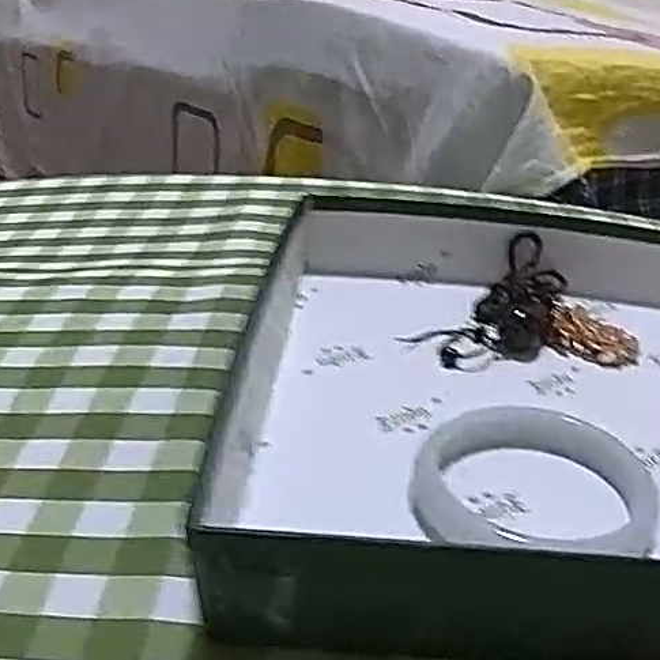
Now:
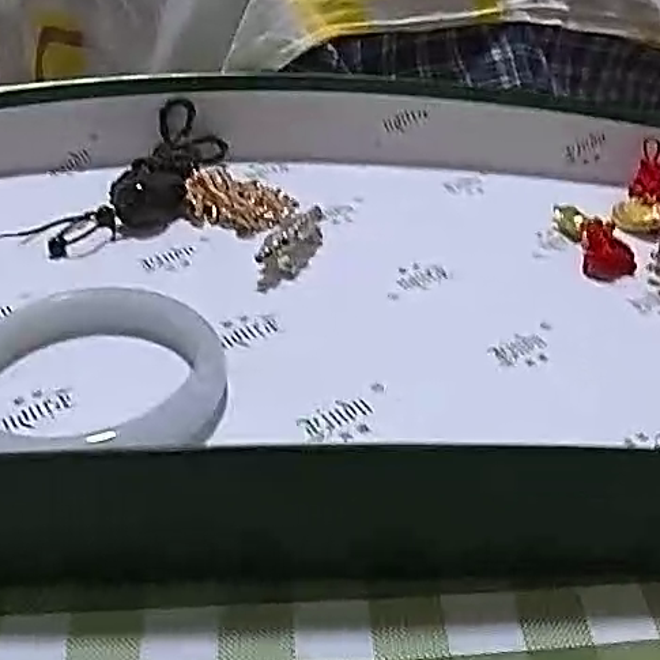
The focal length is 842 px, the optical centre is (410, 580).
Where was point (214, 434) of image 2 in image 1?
out of view
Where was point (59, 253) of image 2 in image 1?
[450, 363]
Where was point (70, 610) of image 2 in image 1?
out of view
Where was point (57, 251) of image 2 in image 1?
[448, 361]
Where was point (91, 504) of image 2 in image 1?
[642, 601]
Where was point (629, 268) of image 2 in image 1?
out of view
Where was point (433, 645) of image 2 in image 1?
out of view
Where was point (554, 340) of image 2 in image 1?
out of view
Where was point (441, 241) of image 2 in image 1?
out of view
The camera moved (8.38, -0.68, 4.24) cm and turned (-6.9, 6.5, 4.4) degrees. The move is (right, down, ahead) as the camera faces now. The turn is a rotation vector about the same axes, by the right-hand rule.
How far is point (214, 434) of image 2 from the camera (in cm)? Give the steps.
Match in image 1: out of view, so can't triangulate
Estimated depth ≈ 18.6 cm
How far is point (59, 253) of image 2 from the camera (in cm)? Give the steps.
Match in image 1: (450, 363)
Lens distortion: too large to triangulate
Estimated depth ≈ 23.0 cm
